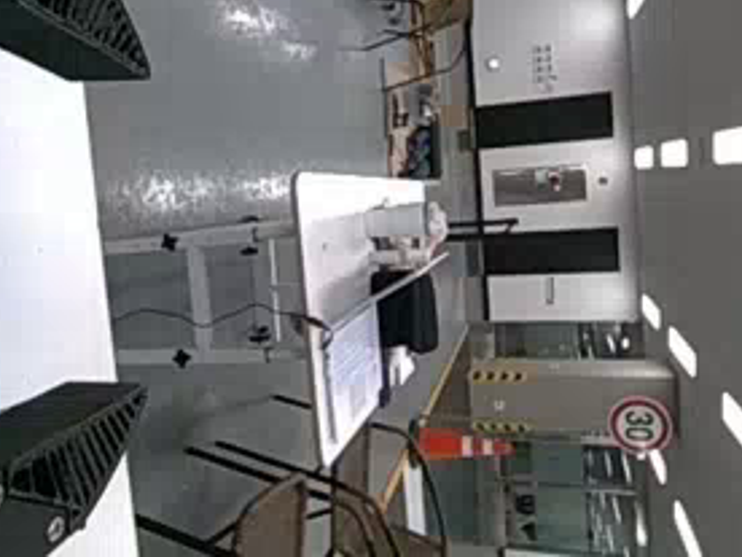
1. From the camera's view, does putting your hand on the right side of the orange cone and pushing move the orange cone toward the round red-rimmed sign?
No.
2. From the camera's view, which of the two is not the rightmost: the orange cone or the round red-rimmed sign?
The orange cone.
